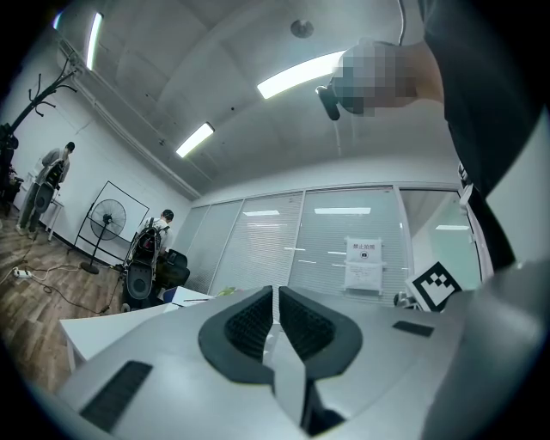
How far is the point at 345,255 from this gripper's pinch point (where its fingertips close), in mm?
1002

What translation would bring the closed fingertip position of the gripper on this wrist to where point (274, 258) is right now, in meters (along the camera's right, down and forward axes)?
(-0.006, 0.328, 1.156)

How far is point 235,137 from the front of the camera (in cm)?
215.6

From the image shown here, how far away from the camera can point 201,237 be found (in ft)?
7.10

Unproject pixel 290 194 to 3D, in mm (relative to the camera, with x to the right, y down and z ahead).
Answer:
(200, -310, 1540)

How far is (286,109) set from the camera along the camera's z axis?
1506mm

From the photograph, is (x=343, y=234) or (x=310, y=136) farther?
(x=310, y=136)

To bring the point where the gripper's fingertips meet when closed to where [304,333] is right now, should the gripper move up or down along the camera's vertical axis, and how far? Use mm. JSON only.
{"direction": "down", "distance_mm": 23}

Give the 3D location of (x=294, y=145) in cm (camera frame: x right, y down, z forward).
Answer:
(33.3, -124.8, 197.8)

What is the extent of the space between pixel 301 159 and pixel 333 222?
112.3cm

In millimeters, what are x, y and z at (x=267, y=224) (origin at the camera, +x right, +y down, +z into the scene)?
(-78, 53, 1515)

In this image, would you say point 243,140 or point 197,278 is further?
point 243,140

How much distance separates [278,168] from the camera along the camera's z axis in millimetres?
1906

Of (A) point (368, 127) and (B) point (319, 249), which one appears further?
(A) point (368, 127)

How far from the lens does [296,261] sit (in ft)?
3.63

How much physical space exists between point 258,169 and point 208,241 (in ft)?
4.90

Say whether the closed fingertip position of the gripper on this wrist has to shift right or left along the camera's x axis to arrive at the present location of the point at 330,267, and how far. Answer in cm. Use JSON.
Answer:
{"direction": "right", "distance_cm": 43.0}

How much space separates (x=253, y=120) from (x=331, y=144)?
50.67 inches

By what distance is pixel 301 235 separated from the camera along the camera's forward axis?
3.965 feet

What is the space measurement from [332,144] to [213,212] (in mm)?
2290

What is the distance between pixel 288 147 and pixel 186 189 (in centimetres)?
257.7

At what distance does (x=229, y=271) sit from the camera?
1.49 m

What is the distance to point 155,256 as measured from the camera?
1.20 meters

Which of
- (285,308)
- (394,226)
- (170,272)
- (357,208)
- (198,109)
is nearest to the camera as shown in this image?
(285,308)

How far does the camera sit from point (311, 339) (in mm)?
63

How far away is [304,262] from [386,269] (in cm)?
63.6

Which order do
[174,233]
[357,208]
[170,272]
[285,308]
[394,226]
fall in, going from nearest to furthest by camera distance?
[285,308] → [394,226] → [357,208] → [170,272] → [174,233]
